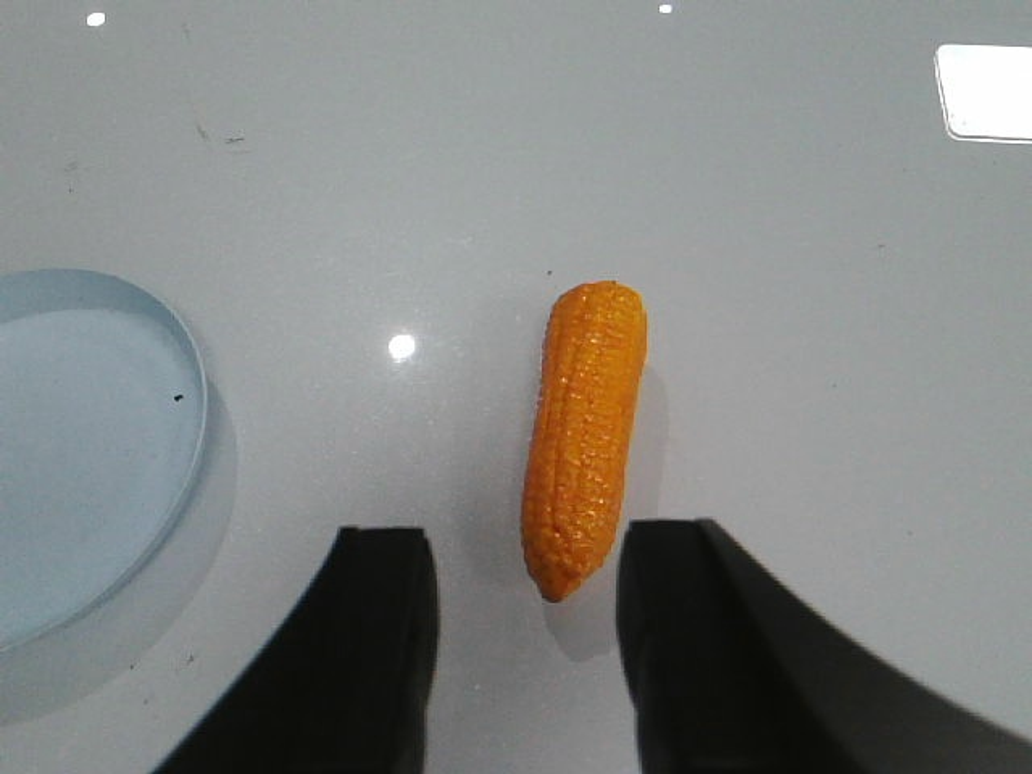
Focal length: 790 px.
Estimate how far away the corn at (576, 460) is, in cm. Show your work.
True span ~ 13.4 cm
Opposite edges: (554, 599), (606, 281)
Span in pixels = sqrt((606 - 554)**2 + (599 - 281)**2) = 322 px
Distance from the camera = focal length * true span / span in pixels = 790 * 13.4 / 322 = 32.9 cm
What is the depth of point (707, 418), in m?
0.355
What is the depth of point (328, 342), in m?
0.386
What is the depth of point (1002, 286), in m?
0.379
